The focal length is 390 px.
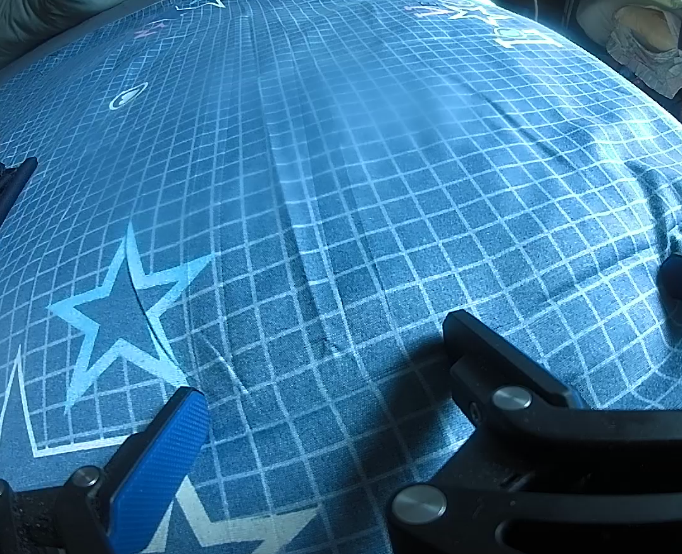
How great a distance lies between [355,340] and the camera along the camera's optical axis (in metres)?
0.128

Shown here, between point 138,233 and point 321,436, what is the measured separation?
0.135 m

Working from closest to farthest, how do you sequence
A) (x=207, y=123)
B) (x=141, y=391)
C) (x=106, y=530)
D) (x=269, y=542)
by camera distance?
(x=106, y=530), (x=269, y=542), (x=141, y=391), (x=207, y=123)

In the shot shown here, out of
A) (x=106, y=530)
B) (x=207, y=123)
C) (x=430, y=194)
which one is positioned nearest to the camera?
(x=106, y=530)

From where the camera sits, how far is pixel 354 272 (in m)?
0.144

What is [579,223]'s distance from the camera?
0.488 feet

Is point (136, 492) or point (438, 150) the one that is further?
point (438, 150)

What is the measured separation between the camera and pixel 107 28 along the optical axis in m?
0.566

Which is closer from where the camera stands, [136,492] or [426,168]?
[136,492]

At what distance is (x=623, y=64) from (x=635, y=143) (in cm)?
150.8

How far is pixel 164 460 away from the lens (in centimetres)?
8.3

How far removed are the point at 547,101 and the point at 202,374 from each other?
0.837 ft

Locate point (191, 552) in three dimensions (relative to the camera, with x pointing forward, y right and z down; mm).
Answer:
(90, -48, 82)

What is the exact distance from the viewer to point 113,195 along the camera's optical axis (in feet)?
0.658

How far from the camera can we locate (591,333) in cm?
11.7

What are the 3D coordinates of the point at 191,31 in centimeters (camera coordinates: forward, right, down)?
(41.7, -20.6, -33.0)

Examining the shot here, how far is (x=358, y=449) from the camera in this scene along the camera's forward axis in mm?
106

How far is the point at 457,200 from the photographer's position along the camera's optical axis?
0.163 metres

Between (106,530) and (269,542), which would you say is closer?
(106,530)

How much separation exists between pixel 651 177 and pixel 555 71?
0.454 ft

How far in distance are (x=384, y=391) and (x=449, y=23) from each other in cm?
38.0

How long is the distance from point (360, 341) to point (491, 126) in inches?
5.97

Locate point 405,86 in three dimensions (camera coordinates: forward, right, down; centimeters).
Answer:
(23.4, 4.0, -12.7)
